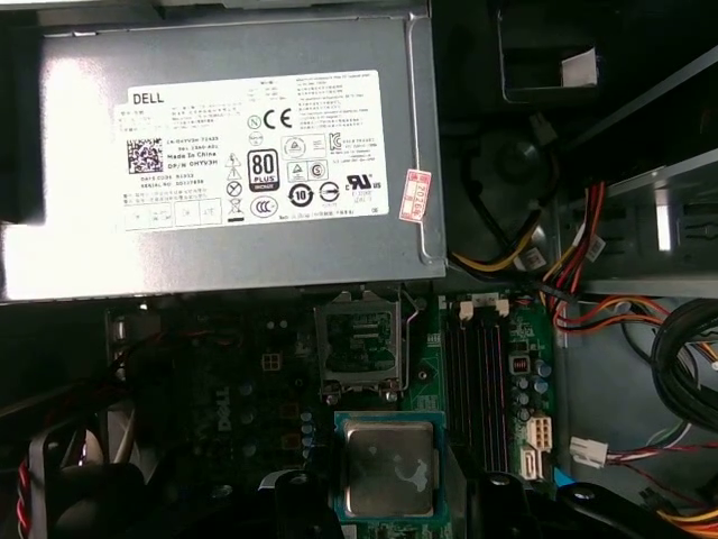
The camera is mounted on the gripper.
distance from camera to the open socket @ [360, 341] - 26.9 centimeters
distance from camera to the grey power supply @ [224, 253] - 12.8 centimeters
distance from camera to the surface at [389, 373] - 26.2 centimeters
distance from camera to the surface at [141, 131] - 12.8 centimeters
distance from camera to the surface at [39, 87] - 12.7 centimeters
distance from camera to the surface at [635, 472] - 27.7 centimeters
